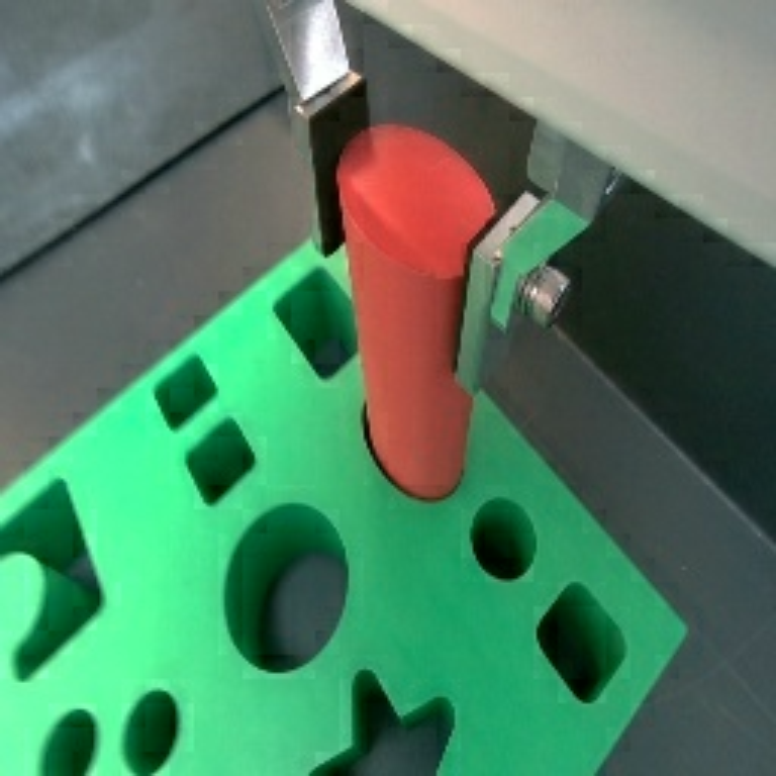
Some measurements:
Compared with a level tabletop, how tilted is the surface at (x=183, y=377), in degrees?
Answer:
About 80 degrees
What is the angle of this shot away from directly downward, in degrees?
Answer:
About 33 degrees
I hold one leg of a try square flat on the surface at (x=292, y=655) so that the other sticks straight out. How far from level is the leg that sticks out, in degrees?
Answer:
About 90 degrees
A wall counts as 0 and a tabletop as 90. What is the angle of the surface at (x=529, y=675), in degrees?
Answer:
About 88 degrees
